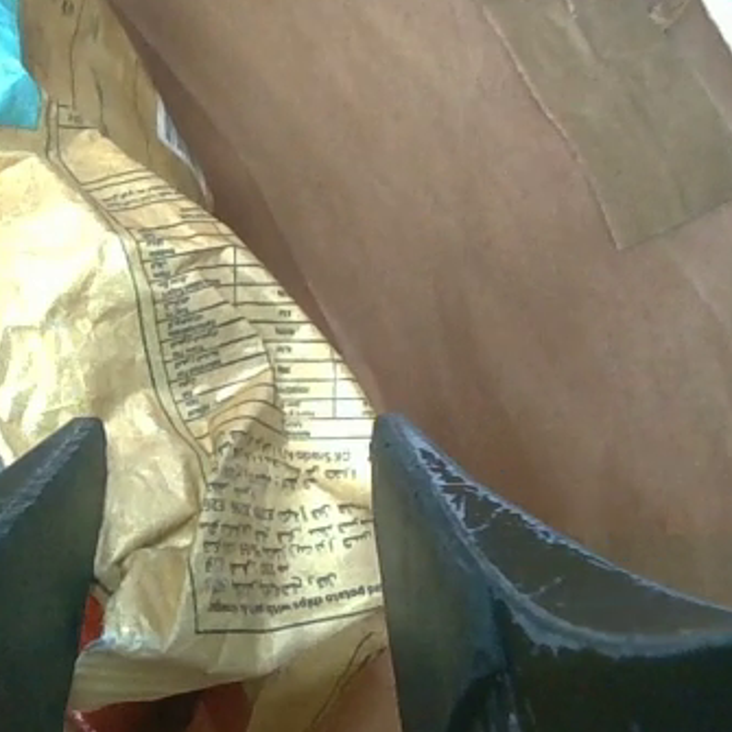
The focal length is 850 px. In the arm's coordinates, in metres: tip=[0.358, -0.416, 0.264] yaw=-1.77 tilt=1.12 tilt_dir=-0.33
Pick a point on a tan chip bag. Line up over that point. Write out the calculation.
Tan chip bag: at (140, 392)
Spot straight below the gripper: (230, 435)
Offset right in the image ~ -0.016 m
Offset up in the image ~ 0.007 m
Image right, in the arm's axes = (cos(yaw), sin(yaw)) = (cos(-1.77), sin(-1.77)) = (-0.198, -0.980)
Image up, in the arm's axes = (-sin(yaw), cos(yaw)) = (0.980, -0.198)
Move = offset right * image right + offset up * image up = -0.016 * (-0.198, -0.980) + 0.007 * (0.980, -0.198) = (0.010, 0.014) m
New position = tip + move = (0.358, -0.416) + (0.010, 0.014) = (0.368, -0.402) m
Distance to move = sqrt(0.010**2 + 0.014**2) = 0.017 m
Lined up before moving (within 0.02 m)? 0.017 < 0.02, so yes
